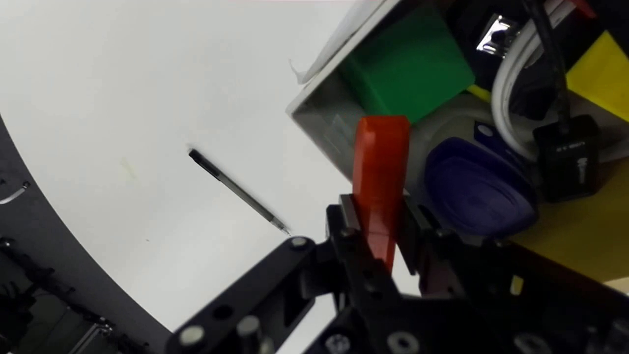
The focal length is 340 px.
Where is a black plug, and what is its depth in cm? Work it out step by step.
Location: (568, 148)
Endpoints: (564, 124), (579, 197)
Apparent size = sqrt((579 - 564)**2 + (197 - 124)**2) = 75 px
Physical size ~ 4.4 cm
Distance from the camera = focal length * physical size / apparent size = 340 * 4.4 / 75 = 19.9 cm
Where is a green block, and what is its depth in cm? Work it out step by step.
Location: (405, 70)
Endpoints: (382, 31), (432, 111)
Apparent size = sqrt((432 - 382)**2 + (111 - 31)**2) = 94 px
Physical size ~ 5.0 cm
Distance from the camera = focal length * physical size / apparent size = 340 * 5.0 / 94 = 18.1 cm
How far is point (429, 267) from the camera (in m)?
0.120
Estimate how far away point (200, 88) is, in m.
0.318
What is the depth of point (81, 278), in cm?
389.5
